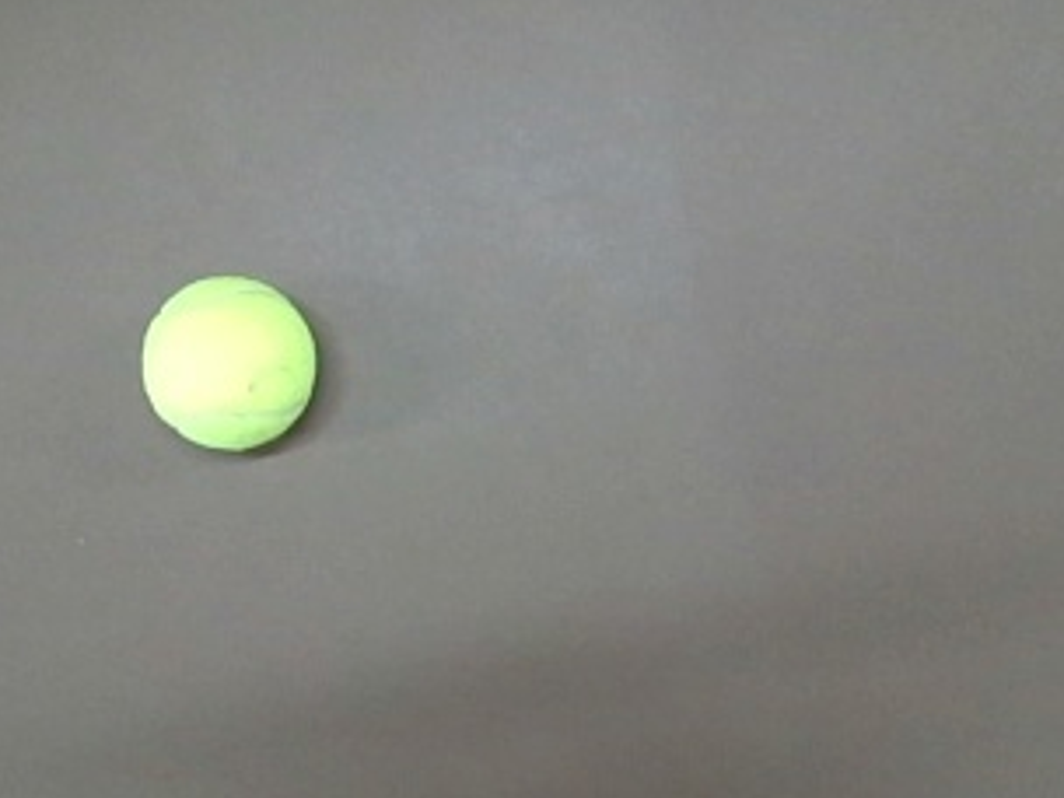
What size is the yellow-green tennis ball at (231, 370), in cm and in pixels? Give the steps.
True size ≈ 7.1 cm
Edge pixels: (231, 278), (231, 449)
Size in the image = 449 − 278 = 171 px
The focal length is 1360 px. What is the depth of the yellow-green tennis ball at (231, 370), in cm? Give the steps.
Depth = focal length × true size ÷ size in the image = 1360 × 7.1 ÷ 171 = 56.5 cm
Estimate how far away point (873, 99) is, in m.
0.57
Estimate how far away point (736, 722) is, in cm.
58.7
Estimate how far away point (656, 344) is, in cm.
58.0
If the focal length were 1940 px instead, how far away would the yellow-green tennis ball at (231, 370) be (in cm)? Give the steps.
Depth = focal length × true size ÷ size in the image = 1940 × 7.1 ÷ 171 = 80.5 cm
